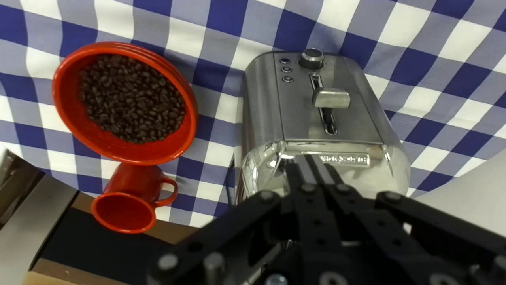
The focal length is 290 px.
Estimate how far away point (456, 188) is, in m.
0.525
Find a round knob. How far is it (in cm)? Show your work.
Location: (311, 57)
Opposite edges: (301, 56), (322, 61)
Size in pixels = sqrt((322 - 301)^2 + (61 - 56)^2) = 22 px
True size ≈ 2.4 cm
Depth = focal length * true size / size in pixels = 290 * 2.4 / 22 = 31.6 cm
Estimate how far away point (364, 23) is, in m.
0.342
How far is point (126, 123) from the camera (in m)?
0.381
